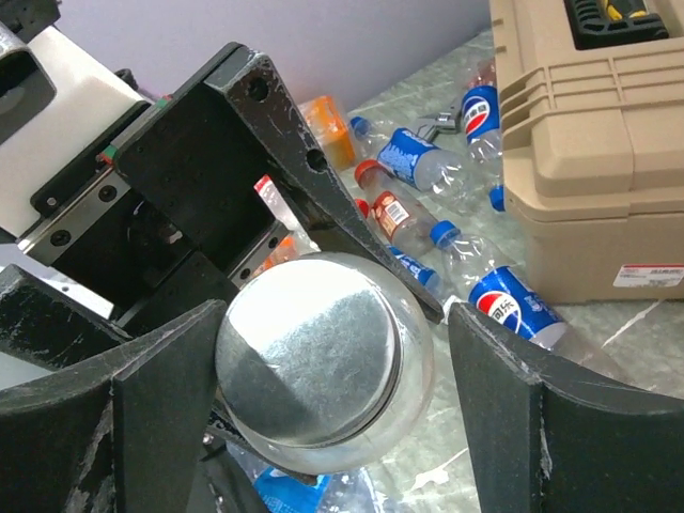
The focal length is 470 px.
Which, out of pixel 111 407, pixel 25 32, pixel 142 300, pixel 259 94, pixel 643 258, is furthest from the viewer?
pixel 643 258

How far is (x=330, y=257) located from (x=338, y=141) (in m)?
0.506

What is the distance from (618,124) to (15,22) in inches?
13.35

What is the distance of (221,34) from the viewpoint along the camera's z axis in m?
0.601

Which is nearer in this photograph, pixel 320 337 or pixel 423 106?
pixel 320 337

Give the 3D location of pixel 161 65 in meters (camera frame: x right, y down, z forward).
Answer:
(-0.227, -0.241, 0.589)

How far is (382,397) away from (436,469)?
1.134 feet

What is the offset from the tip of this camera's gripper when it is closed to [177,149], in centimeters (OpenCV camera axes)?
(-5.5, -5.4, 0.9)

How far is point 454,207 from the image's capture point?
0.583 m

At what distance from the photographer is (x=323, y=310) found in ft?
0.437

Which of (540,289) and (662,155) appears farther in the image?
(540,289)

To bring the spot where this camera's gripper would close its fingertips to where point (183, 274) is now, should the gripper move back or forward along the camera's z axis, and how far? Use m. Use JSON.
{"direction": "forward", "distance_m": 0.036}

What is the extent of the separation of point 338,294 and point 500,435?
57 millimetres

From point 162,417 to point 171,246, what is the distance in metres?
0.099

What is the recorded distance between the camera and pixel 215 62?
0.154 meters

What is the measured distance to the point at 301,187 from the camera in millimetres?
172

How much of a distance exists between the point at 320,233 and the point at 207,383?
86 millimetres

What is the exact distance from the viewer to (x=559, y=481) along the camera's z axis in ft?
0.230

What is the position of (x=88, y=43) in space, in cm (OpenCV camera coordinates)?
(-29.0, -24.4, 53.3)

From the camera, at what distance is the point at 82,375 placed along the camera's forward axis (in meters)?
0.087

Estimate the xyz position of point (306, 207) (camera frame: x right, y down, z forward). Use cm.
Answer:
(-1.4, -2.0, 18.7)

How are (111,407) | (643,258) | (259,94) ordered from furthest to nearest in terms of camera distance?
(643,258)
(259,94)
(111,407)

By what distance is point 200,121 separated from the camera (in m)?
0.159

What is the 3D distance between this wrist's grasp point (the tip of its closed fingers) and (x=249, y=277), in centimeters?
8.4

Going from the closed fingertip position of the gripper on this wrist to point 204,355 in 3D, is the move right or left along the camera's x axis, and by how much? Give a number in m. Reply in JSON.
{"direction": "left", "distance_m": 0.037}

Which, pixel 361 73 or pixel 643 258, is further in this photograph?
pixel 361 73

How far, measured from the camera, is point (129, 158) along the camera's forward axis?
14.8cm
